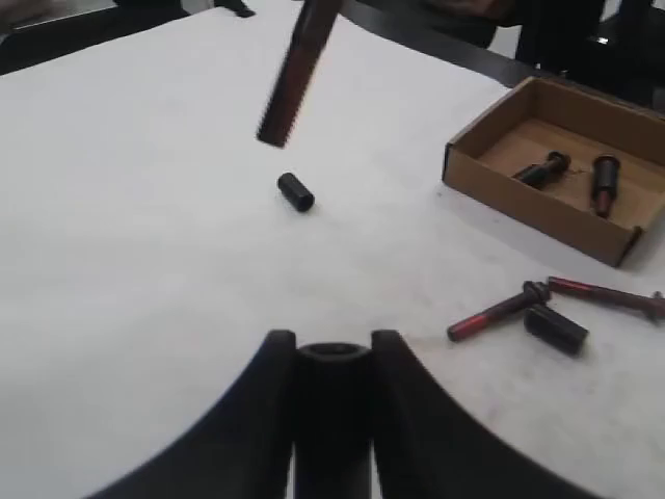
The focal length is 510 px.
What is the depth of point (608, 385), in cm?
30.6
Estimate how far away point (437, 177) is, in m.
0.451
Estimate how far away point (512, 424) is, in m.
0.289
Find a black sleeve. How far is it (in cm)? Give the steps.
Pixel: (333, 416)
Endpoints: (295, 420), (371, 420)
Apparent size = 371 - 295 = 76 px
True size ≈ 1.6 cm
Depth = focal length * true size / apparent size = 510 * 1.6 / 76 = 10.7 cm
